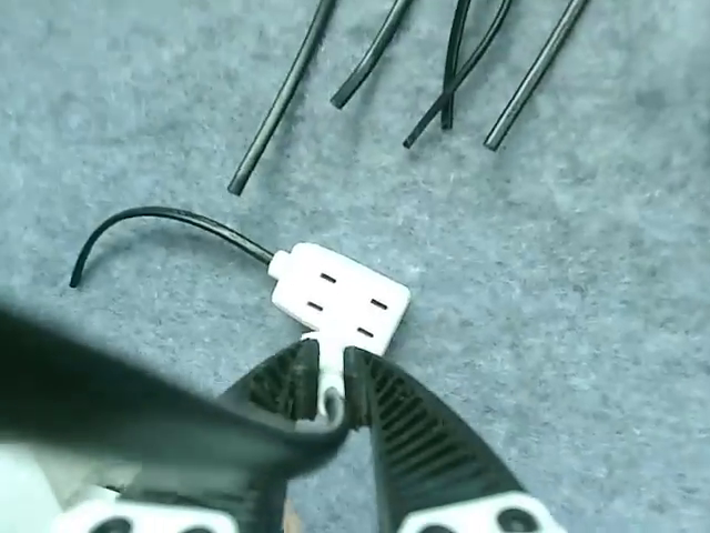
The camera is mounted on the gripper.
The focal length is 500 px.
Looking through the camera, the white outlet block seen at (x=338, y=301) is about 0.189 m away.
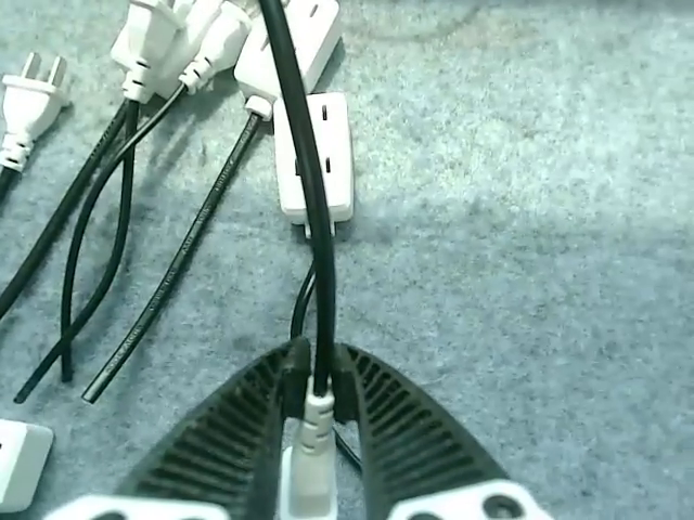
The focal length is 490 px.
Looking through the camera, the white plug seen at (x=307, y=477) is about 0.119 m away.
